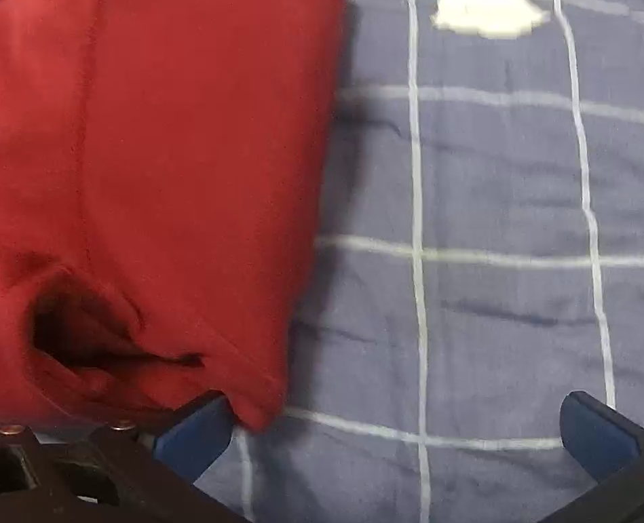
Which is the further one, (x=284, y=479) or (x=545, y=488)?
(x=284, y=479)

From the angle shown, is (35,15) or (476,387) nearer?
(476,387)

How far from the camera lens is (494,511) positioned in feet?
0.496

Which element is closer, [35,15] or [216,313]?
[216,313]

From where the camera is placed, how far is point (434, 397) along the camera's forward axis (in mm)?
167

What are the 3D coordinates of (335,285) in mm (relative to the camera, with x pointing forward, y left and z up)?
(185, -5, -9)

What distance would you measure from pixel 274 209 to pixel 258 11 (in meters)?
0.076

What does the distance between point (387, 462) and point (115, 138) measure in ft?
0.498

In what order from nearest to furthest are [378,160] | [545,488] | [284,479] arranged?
[545,488]
[284,479]
[378,160]

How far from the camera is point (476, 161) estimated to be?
18.5cm

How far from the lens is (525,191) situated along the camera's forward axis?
0.585 ft

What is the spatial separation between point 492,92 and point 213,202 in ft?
0.387

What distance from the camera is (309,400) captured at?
0.580 ft

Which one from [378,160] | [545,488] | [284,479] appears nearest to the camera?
[545,488]

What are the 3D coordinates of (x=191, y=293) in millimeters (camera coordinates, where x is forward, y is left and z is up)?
(162, 43, -10)

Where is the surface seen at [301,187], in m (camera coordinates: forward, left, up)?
(0.170, 0.007, 0.025)

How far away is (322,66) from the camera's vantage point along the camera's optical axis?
6.93 inches

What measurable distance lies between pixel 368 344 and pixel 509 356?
50mm

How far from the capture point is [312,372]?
0.588 feet

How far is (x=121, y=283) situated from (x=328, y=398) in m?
0.083

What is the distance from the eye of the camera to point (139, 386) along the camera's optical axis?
0.561 feet

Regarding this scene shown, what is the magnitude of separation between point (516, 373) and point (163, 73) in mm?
167

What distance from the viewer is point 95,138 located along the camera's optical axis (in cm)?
17.6
